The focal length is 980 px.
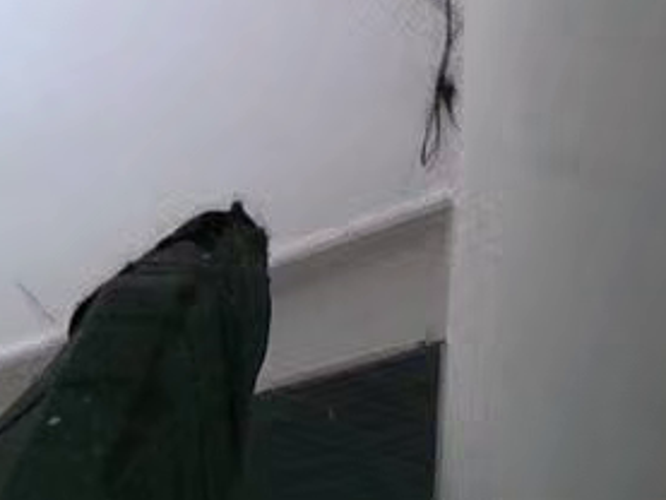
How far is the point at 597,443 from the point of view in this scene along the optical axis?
6.1 centimetres

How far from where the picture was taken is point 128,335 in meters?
0.080

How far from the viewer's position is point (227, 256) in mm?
98

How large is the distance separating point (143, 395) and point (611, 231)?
3.6 centimetres

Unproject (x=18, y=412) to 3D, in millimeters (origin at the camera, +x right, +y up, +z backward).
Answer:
(-23, -12, -75)

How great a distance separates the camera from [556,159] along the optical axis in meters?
0.057

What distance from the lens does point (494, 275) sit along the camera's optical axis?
2.52 inches

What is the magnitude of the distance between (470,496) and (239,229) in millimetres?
44

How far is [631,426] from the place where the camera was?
6.0cm

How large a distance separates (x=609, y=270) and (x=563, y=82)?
1.1 cm

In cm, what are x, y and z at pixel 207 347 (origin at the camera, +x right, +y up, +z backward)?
(-1.0, -0.8, -8.6)

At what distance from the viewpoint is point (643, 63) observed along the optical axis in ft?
0.171

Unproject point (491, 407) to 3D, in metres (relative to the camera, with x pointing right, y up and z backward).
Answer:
(0.011, -0.011, -0.067)

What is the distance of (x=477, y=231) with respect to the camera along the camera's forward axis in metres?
0.065

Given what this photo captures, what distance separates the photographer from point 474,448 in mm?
70
